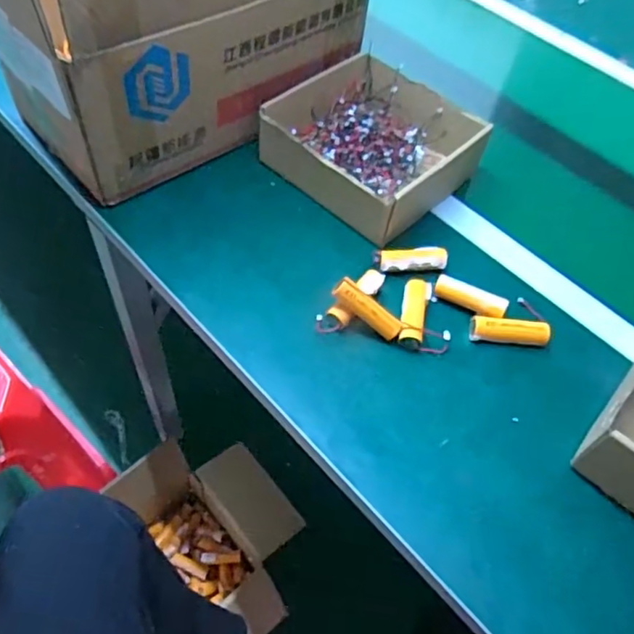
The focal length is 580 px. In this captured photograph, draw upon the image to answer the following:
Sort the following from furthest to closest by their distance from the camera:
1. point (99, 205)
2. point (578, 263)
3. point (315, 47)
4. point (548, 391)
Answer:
point (578, 263)
point (315, 47)
point (99, 205)
point (548, 391)

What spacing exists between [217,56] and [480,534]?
20.02 inches

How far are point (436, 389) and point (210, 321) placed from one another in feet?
0.727

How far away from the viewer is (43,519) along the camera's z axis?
0.597m

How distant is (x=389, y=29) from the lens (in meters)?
1.107

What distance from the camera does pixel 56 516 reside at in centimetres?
60.1

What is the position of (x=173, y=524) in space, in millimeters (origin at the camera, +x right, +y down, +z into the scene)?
(-274, 398, 1090)

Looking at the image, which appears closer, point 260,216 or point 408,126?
point 260,216

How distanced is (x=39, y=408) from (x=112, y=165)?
0.360m

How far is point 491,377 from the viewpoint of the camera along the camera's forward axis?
0.544 meters

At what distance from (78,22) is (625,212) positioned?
732mm

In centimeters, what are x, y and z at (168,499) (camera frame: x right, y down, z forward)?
(-27.8, 34.2, 106.9)

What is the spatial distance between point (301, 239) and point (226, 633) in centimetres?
60.7

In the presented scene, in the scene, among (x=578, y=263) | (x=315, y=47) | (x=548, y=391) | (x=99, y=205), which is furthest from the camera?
(x=578, y=263)

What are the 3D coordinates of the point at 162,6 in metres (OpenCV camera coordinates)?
(-0.135, -0.272, 0.506)

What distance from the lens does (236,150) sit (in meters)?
0.690

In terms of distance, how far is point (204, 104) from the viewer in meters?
0.618

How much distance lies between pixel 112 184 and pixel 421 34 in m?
0.757

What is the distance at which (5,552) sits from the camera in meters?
0.584

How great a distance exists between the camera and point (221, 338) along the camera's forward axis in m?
0.542

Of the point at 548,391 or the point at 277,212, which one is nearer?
the point at 548,391

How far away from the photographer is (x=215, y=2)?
0.537 m

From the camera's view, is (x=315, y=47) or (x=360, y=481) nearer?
(x=360, y=481)
